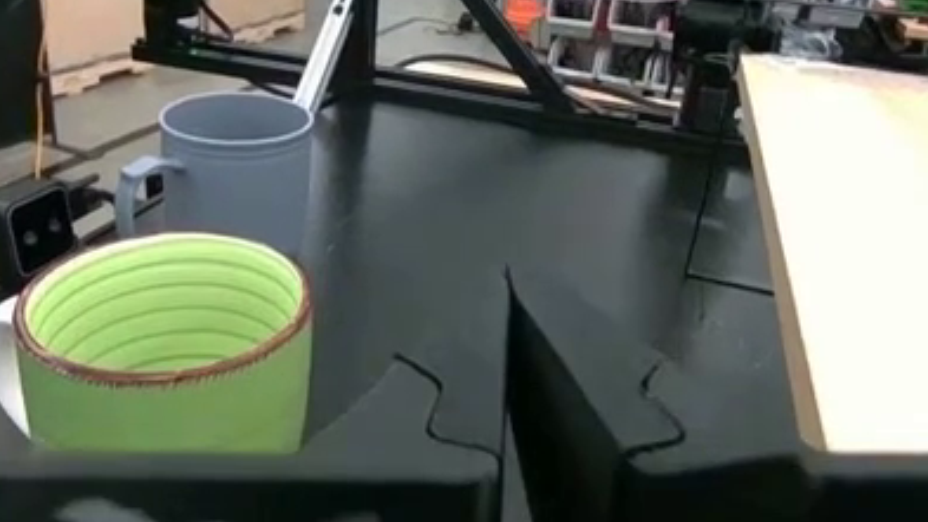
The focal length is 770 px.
If the gripper needs to reach the grey-blue mug at (230, 161), does it go left or right from the camera's viewpoint? left
To make 'the green mug at (147, 348) is ___ the camera than the grey-blue mug at (230, 161)' false, which would you put in the blank, farther from or closer to? farther from
